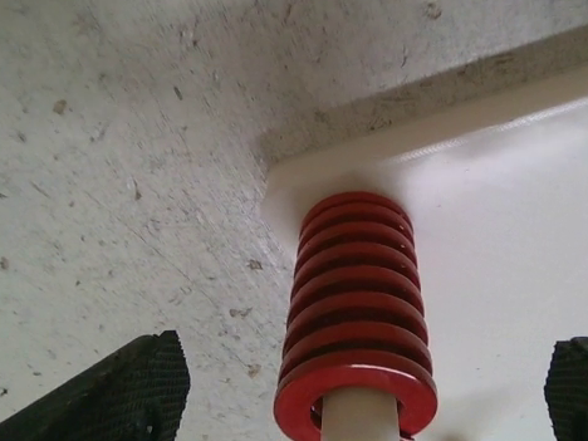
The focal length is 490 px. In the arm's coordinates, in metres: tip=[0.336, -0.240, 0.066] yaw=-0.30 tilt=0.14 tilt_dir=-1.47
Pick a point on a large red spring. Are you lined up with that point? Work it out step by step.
Large red spring: at (356, 318)
Where the gripper would land: (372, 365)
Error right in the image ≈ -0.002 m
Error up in the image ≈ 0.014 m
Image right, in the arm's axes = (cos(yaw), sin(yaw)) = (cos(-0.30), sin(-0.30)) = (0.955, -0.296)
Image up, in the arm's axes = (-sin(yaw), cos(yaw)) = (0.296, 0.955)
Move = error right × image right + error up × image up = -0.002 × (0.955, -0.296) + 0.014 × (0.296, 0.955) = (0.002, 0.014) m
New position = tip + move = (0.336, -0.240) + (0.002, 0.014) = (0.338, -0.226) m
Length of the move = √(0.002² + 0.014²) = 0.014 m
Lined up (within 0.02 m)? 0.014 < 0.02, so yes
